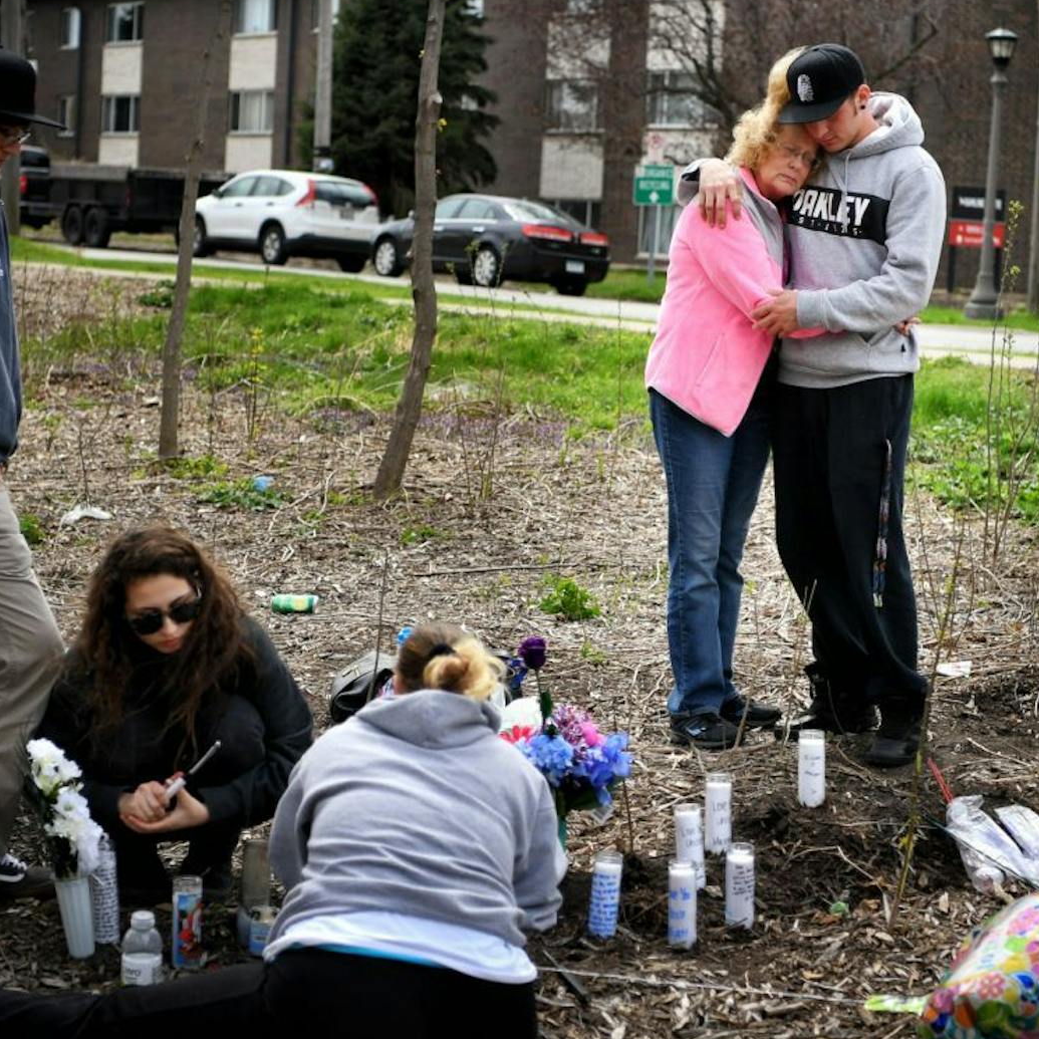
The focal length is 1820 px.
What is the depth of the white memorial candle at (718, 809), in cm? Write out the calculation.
Edges: (717, 772), (717, 855)
Actual size ≈ 19.6 cm
Apparent size = 855 - 772 = 83 px
Distance = focal length × actual size / apparent size = 1820 × 19.6 / 83 = 429.8 cm
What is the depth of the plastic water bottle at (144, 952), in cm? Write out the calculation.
Edges: (140, 909), (140, 986)
Actual size ≈ 15.5 cm
Apparent size = 986 - 909 = 77 px
Distance = focal length × actual size / apparent size = 1820 × 15.5 / 77 = 366.4 cm
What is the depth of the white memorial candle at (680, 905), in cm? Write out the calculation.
Edges: (682, 861), (681, 949)
Actual size ≈ 19.1 cm
Apparent size = √((682 - 681)² + (949 - 861)²) = 88 px
Distance = focal length × actual size / apparent size = 1820 × 19.1 / 88 = 395.0 cm
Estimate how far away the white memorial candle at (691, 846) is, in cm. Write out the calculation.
Edges: (694, 803), (698, 889)
Actual size ≈ 19.6 cm
Apparent size = √((698 - 694)² + (889 - 803)²) = 86 px
Distance = focal length × actual size / apparent size = 1820 × 19.6 / 86 = 414.8 cm
